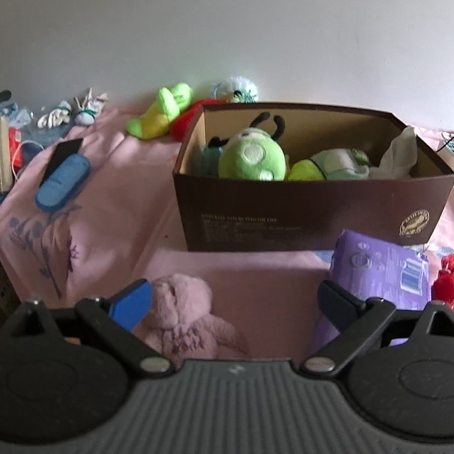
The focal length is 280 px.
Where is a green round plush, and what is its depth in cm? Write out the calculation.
Pixel: (251, 155)
Edge pixels: (222, 152), (284, 155)
Apparent size = sqrt((284 - 222)^2 + (155 - 152)^2) = 62 px
Actual size: about 6.7 cm
Distance from the camera = focal length * actual size / apparent size = 280 * 6.7 / 62 = 30.3 cm
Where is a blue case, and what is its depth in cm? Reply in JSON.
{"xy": [67, 177], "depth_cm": 43.4}
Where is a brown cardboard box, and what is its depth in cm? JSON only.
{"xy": [224, 214], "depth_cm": 27.6}
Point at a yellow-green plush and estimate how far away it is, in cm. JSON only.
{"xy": [172, 101], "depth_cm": 53.7}
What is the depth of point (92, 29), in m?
0.554
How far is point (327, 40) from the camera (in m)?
0.535
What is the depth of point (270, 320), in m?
0.255
